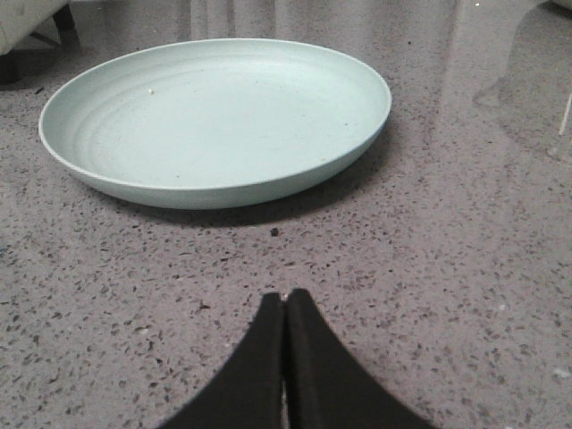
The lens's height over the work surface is 0.13 m.
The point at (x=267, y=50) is 0.02 m above the work surface.
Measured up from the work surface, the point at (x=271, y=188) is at 0.02 m.
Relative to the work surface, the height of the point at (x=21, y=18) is 0.04 m.
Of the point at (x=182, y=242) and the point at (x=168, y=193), the point at (x=182, y=242) is lower.
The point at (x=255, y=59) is 0.02 m above the work surface.
